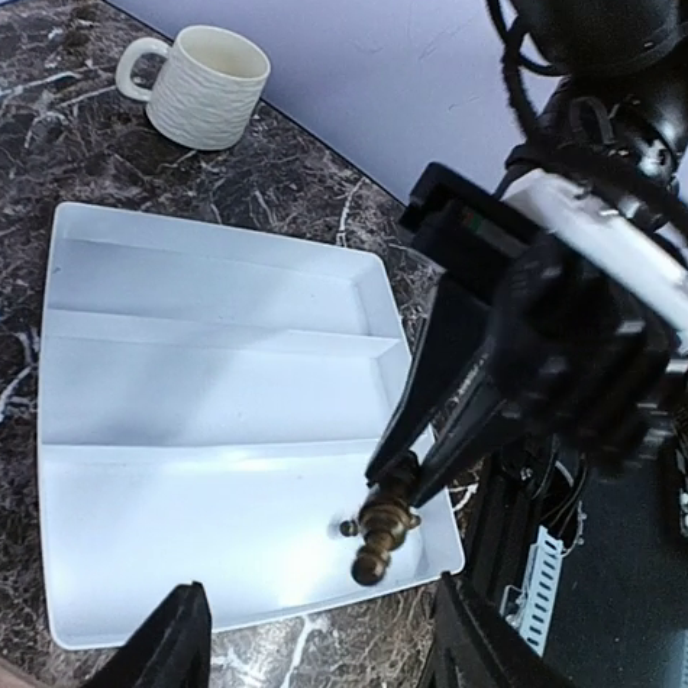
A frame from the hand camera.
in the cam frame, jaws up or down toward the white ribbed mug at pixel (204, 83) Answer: up
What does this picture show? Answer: A black robot gripper holds a small brown figurine-like object over a white divided tray on a dark marbled surface, with a cream mug nearby.
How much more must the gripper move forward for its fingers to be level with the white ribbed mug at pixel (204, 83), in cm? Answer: 36.7
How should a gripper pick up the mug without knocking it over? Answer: Grasp it gently by the handle or around its body and keep it upright.
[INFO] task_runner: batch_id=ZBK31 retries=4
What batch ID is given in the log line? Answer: The batch ID is ZBK31.
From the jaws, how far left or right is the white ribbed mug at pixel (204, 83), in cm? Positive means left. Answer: 9.4
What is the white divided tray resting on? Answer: A dark marbled surface
